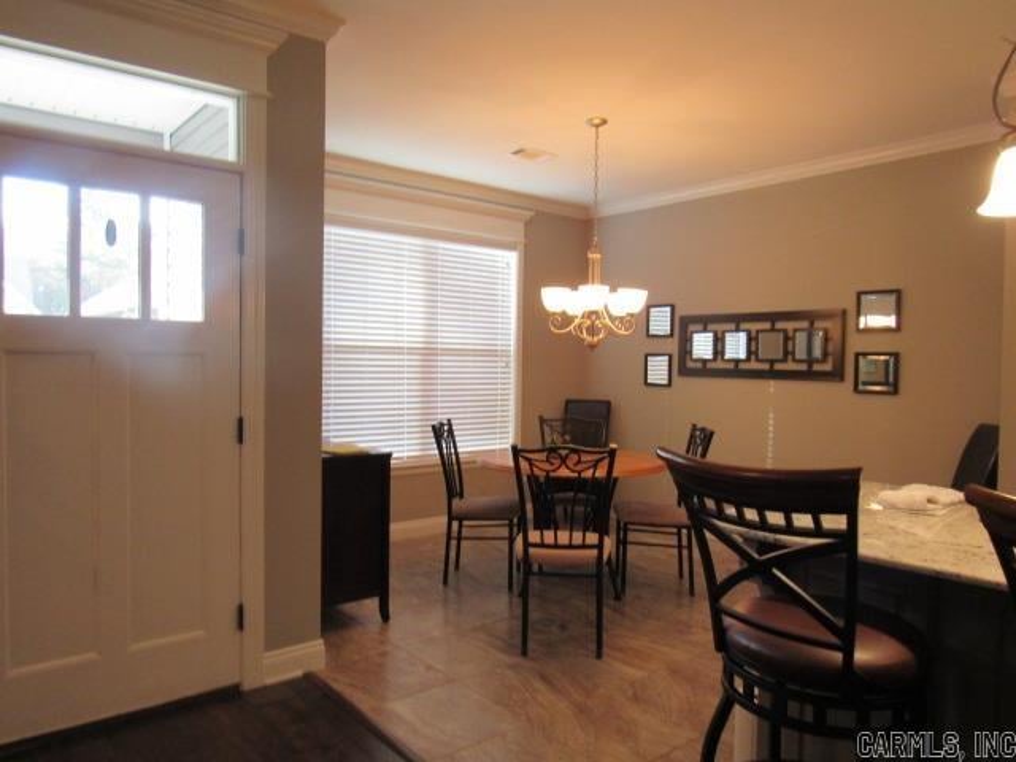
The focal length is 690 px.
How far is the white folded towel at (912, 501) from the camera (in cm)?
206.2
